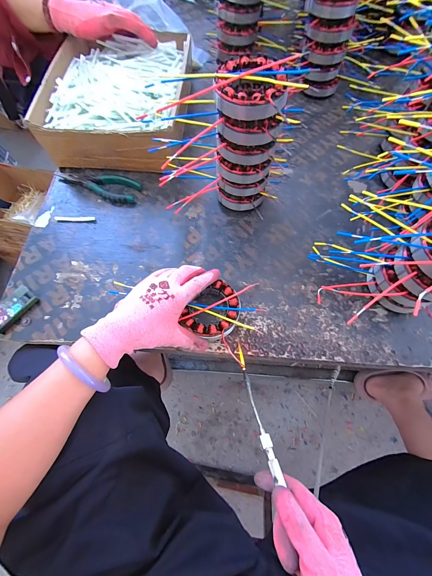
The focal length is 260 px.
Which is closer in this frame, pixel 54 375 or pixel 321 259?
pixel 54 375

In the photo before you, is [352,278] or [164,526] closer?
[164,526]

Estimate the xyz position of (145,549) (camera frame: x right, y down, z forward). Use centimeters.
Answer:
(-8.1, 29.8, 29.5)

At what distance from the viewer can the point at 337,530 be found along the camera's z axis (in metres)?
0.24

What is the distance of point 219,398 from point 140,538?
1.827ft

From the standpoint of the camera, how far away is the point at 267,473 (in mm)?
294

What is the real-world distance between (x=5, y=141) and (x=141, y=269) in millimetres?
1707

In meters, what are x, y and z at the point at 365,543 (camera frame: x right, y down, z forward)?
(0.212, 0.363, 0.366)

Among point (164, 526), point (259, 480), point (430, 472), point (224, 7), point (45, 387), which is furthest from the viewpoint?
point (224, 7)

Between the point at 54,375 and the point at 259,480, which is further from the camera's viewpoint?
the point at 259,480

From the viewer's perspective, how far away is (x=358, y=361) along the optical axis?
14.01 inches

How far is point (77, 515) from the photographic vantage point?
274 mm

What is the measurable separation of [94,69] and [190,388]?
0.86m

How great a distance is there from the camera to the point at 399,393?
0.60 metres

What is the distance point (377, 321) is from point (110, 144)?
51.2 centimetres

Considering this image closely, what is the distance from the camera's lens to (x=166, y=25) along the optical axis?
20.83 inches

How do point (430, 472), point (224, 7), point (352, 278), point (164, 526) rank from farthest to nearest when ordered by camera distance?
1. point (224, 7)
2. point (430, 472)
3. point (352, 278)
4. point (164, 526)

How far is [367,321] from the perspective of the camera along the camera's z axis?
38.0 cm

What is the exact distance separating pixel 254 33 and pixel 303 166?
310 mm

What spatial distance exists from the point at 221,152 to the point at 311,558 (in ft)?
1.50

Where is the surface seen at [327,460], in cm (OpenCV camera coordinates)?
(33.5, 52.0, 77.9)

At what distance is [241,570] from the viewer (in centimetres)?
30.8

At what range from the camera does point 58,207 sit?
459 millimetres
